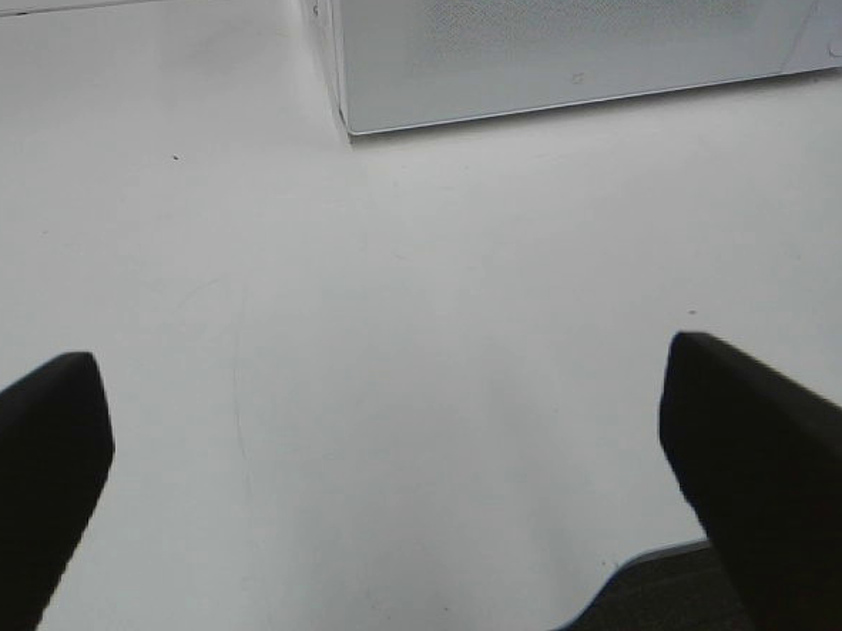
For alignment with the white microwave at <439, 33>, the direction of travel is right.
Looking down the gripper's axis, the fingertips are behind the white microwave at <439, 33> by 0.412 m.
